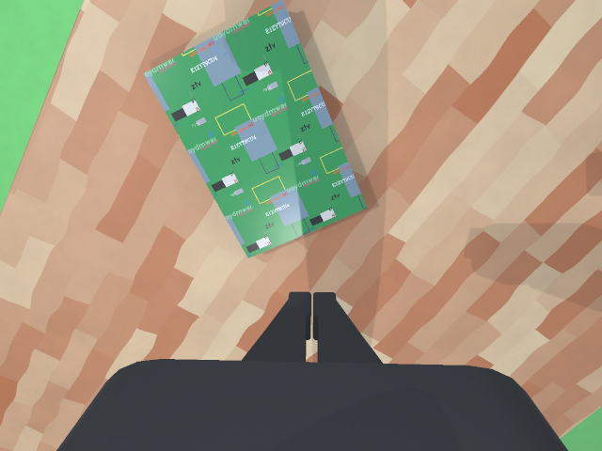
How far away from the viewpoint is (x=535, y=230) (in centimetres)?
34.0

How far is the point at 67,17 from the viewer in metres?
1.086

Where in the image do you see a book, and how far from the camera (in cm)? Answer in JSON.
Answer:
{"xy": [259, 131], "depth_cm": 28.2}

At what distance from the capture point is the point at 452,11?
27.2 centimetres

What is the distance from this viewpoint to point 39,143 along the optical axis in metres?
0.304

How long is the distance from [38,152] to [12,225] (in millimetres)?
84

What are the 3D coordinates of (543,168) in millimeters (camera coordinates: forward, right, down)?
(317, 229, -54)

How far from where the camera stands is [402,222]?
0.335 meters

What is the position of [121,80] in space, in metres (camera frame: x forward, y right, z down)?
(0.287, -0.153, -0.124)

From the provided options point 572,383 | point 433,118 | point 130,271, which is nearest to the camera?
point 433,118

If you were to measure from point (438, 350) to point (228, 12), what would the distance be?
40.5 cm

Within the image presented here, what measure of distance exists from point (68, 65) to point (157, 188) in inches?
4.79

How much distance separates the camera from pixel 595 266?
35.5cm

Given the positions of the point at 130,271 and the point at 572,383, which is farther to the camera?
the point at 572,383

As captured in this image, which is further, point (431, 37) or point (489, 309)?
point (489, 309)

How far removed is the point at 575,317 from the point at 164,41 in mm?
502

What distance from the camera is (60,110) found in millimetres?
295

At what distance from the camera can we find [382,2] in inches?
10.58
